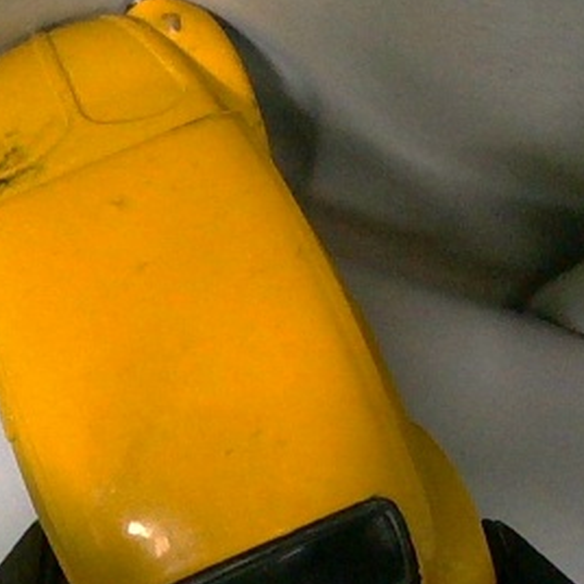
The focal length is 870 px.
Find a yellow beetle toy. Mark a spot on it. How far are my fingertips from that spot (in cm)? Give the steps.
Where the fingertips would meet: pixel (254, 531), depth ≈ 10.2 cm
Yellow beetle toy: pixel (179, 426), depth ≈ 7.5 cm
Forward = object depth - fingertip depth = 7.5 - 10.2 = -2.7 cm
Right of the fingertips ≈ -0.9 cm
Down from the fingertips ≈ -1.5 cm
Distance = √(forward² + right² + down²) = √((-2.7)² + (-0.9)² + (-1.5)²) = 3.2 cm
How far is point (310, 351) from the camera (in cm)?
7.5
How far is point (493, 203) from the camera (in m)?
0.103
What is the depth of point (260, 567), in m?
0.072
